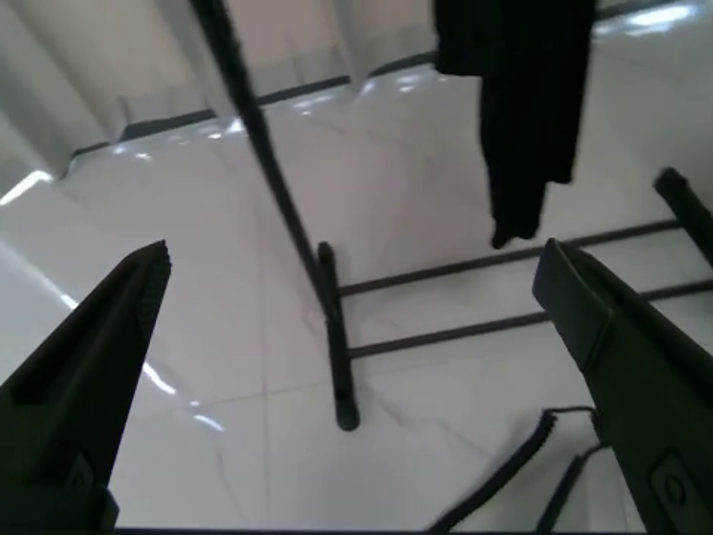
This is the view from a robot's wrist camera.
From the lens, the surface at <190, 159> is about 1339 mm away.
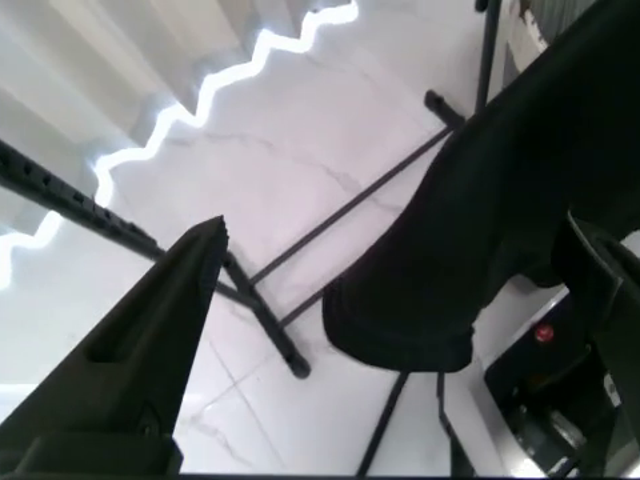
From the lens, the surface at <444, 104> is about 1178 mm away.
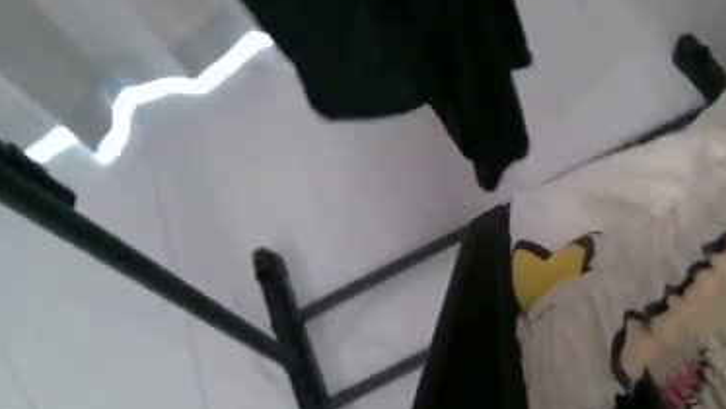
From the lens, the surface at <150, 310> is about 1037 mm away.
